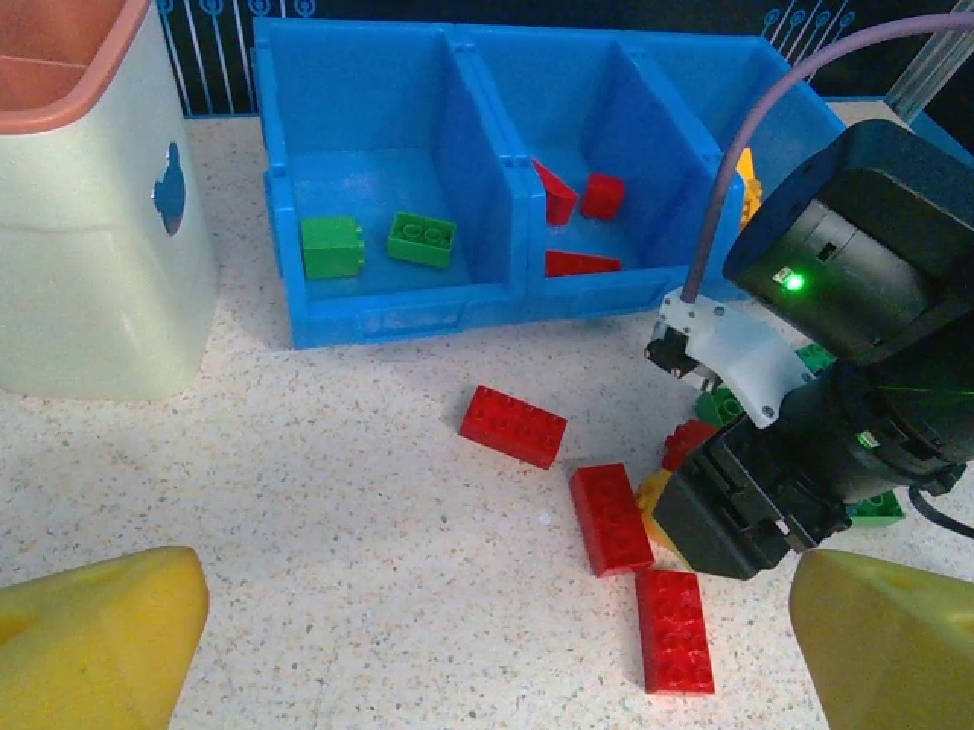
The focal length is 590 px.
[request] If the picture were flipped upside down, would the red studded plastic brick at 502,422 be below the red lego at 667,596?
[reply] yes
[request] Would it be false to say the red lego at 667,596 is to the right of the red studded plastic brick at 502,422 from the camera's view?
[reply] no
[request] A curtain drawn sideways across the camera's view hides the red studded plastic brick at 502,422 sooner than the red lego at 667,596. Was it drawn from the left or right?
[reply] left
